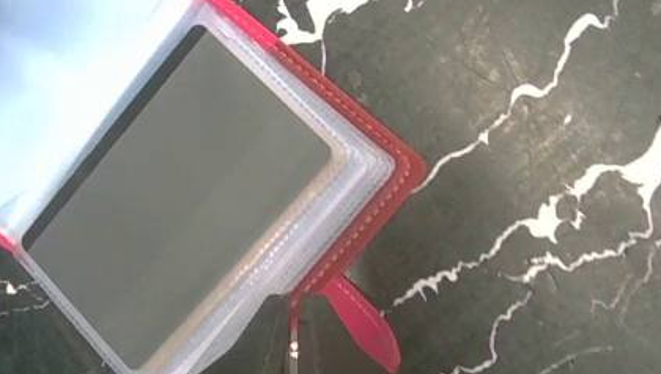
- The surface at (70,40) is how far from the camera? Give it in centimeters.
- 18.8 cm
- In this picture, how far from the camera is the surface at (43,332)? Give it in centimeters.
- 22.1 cm
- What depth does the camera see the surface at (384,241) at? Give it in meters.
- 0.200 m
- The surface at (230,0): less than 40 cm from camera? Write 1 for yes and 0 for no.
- 1
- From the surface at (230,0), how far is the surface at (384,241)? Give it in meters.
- 0.083 m
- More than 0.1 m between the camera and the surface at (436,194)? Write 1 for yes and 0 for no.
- 1
